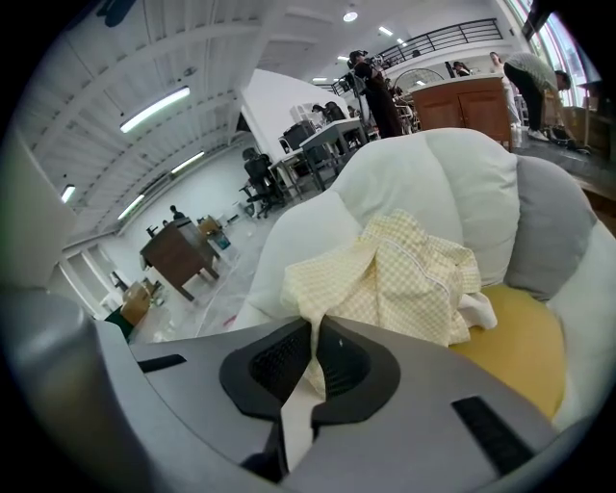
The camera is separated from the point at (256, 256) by 52 inches.
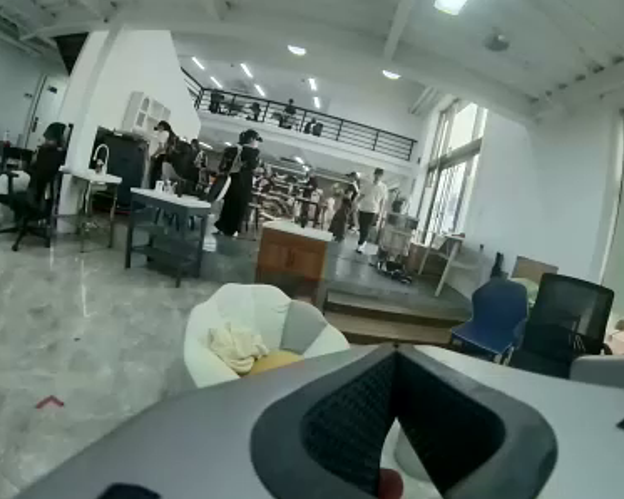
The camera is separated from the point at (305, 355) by 54 inches.
